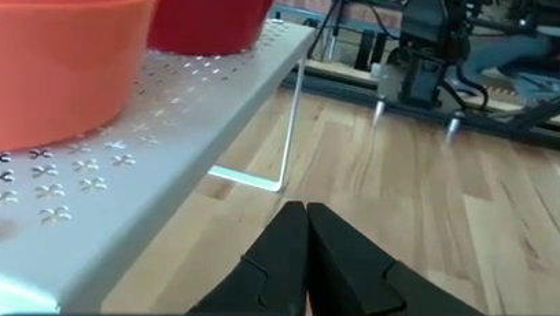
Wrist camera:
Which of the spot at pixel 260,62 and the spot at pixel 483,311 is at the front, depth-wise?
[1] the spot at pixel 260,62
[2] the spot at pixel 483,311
1
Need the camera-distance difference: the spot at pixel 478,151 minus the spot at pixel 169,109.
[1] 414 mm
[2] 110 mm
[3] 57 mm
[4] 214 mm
1
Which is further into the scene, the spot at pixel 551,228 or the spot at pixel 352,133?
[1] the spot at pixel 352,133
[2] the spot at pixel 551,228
1
